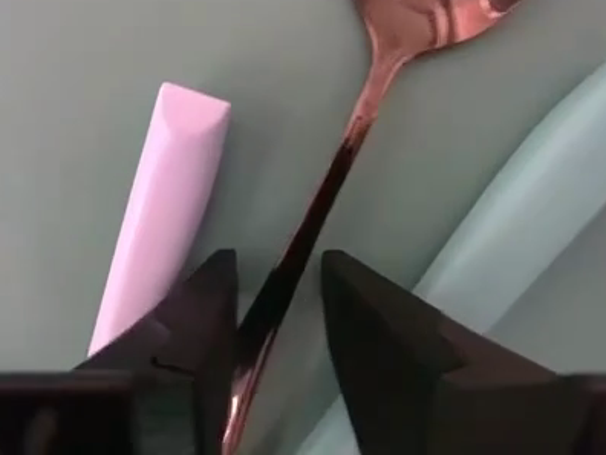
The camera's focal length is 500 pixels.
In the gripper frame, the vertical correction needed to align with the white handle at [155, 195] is 2.2 cm up.
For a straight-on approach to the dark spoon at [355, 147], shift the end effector 1.5 cm to the right and 2.7 cm up.
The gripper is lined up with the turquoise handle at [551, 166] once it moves 5.5 cm to the right and 2.4 cm up.
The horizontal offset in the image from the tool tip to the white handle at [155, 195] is 2.5 cm to the left.
